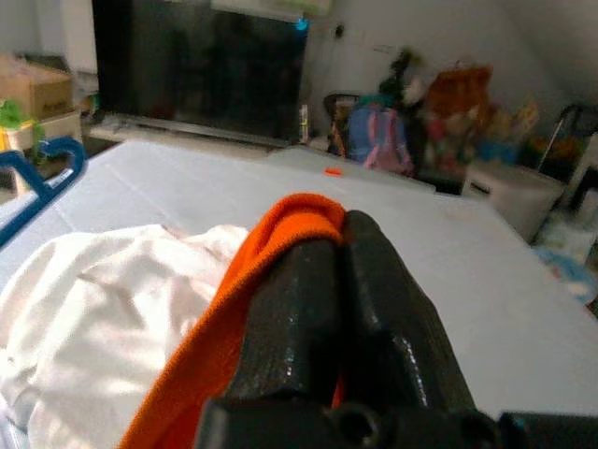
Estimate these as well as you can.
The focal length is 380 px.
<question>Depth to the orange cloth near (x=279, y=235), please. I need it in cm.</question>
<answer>7.6</answer>
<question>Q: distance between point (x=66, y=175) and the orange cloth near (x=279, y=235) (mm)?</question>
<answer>246</answer>
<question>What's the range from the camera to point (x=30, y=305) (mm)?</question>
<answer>267</answer>
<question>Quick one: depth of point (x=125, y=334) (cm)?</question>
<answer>21.8</answer>
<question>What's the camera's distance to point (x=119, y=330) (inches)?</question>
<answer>8.7</answer>
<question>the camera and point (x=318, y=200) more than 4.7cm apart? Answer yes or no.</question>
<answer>Yes</answer>
